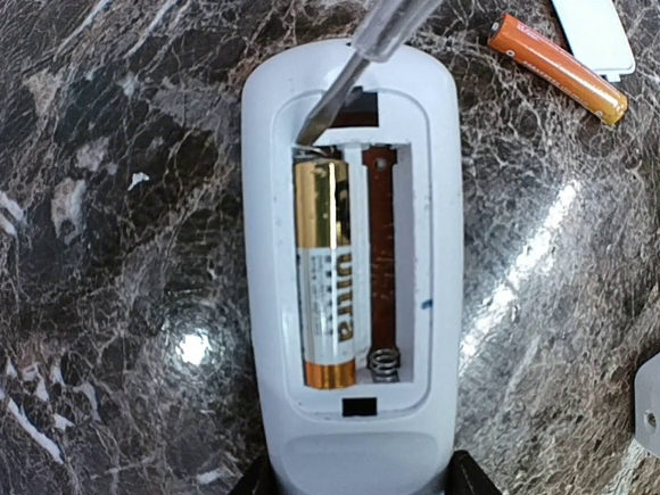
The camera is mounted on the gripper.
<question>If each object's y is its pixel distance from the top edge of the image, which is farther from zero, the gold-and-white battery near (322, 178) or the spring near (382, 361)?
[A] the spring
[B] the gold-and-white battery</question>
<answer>[A]</answer>
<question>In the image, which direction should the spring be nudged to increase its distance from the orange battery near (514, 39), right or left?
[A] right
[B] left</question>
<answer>[B]</answer>
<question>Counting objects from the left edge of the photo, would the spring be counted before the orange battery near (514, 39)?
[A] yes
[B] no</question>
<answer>[A]</answer>
